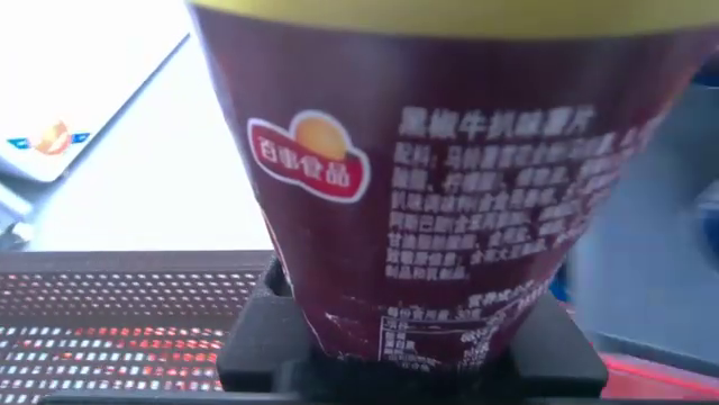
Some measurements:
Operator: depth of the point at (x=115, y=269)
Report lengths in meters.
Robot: 0.286 meters
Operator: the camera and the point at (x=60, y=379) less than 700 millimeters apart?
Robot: yes
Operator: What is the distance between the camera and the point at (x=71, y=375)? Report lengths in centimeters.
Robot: 31.4 centimeters
